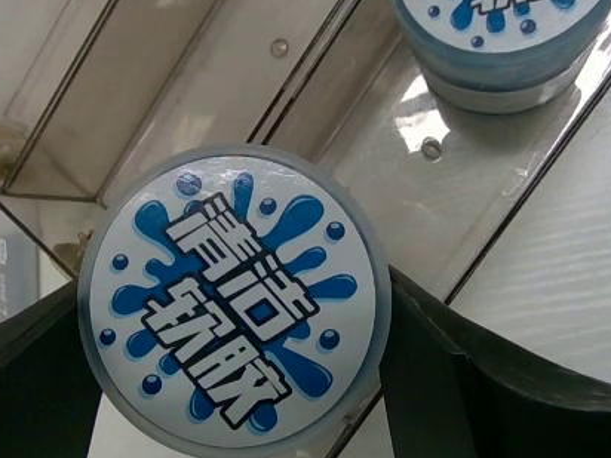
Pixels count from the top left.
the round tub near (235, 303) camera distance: 4.5 inches.
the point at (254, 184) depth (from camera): 4.6 inches.
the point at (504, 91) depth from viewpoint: 7.3 inches.
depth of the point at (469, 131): 9.1 inches.
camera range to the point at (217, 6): 10.3 inches.
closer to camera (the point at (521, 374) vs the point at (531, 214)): The point at (521, 374).
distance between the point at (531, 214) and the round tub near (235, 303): 5.8 inches.
